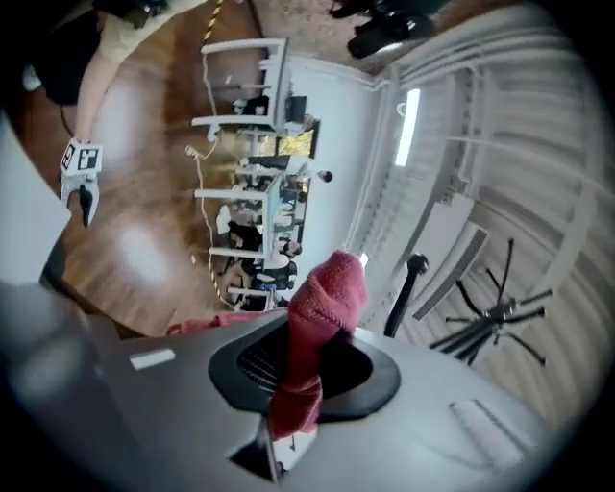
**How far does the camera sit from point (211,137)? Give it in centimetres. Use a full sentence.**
From where the picture was taken, point (211,137) is about 114.1 centimetres away.

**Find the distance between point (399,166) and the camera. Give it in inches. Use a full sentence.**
Point (399,166) lies at roughly 97.0 inches from the camera.

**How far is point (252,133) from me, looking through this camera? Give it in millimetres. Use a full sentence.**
From where the picture was taken, point (252,133) is about 1778 millimetres away.

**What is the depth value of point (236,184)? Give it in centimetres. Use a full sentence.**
Point (236,184) appears at a camera distance of 213.7 centimetres.

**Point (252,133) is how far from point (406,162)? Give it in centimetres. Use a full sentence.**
The 3D distance between point (406,162) and point (252,133) comes to 272.9 centimetres.

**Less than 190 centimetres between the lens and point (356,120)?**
nope

